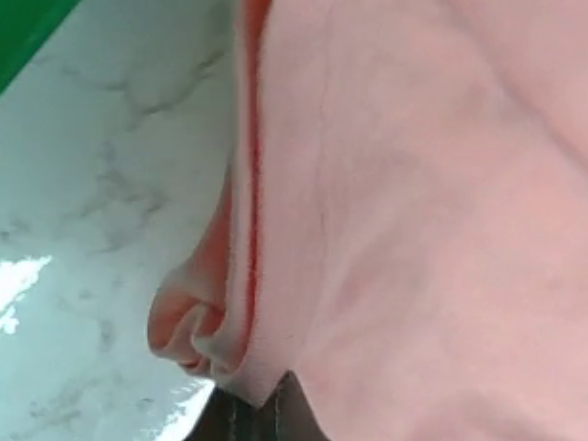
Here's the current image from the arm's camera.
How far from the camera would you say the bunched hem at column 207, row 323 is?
6.2 inches

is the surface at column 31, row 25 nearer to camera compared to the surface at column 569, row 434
yes

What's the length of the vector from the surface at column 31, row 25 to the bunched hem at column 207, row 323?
3.3 inches

